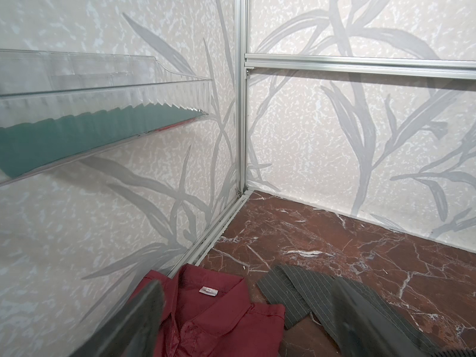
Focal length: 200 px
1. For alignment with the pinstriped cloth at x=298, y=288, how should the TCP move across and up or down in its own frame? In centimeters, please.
10.9 cm right / 28.4 cm down
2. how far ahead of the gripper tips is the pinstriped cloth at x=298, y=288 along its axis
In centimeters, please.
20.9 cm
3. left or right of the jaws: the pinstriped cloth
Right
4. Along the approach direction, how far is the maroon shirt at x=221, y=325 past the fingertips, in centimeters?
13.1 cm
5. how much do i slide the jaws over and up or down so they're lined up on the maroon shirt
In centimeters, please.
4.0 cm left / 26.0 cm down
